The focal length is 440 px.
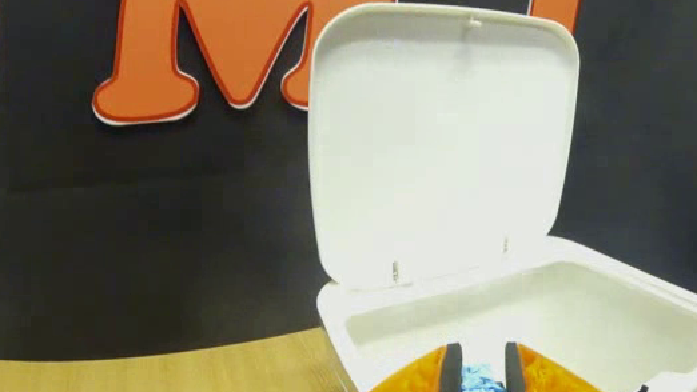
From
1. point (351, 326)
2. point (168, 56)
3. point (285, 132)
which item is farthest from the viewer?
point (285, 132)

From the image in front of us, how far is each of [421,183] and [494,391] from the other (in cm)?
17.2

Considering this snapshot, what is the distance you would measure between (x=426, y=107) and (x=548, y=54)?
97mm

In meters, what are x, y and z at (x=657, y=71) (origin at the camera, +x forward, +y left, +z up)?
(0.529, -0.487, 0.231)

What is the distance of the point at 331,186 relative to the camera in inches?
10.08

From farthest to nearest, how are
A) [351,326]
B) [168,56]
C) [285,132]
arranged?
[285,132] > [168,56] > [351,326]

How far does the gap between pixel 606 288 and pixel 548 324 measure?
0.082m

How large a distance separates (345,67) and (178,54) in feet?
0.880

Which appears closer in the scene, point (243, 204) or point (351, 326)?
point (351, 326)

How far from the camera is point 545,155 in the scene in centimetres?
28.5

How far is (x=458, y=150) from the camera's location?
0.269 metres

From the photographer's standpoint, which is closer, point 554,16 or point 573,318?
point 573,318

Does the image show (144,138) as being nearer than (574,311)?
No

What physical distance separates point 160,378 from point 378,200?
0.503 meters

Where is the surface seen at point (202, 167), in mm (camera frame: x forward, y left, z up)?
(471, 170, 33)

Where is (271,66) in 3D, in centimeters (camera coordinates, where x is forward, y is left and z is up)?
(44.8, 9.1, 15.7)

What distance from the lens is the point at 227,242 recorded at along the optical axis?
0.520 metres

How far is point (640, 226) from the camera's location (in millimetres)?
627

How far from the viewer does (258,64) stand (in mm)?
441

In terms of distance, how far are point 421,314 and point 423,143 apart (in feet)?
0.442

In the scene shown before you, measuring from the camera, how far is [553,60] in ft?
0.830

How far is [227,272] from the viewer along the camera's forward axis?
1.762 feet

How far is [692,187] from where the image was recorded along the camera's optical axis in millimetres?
562
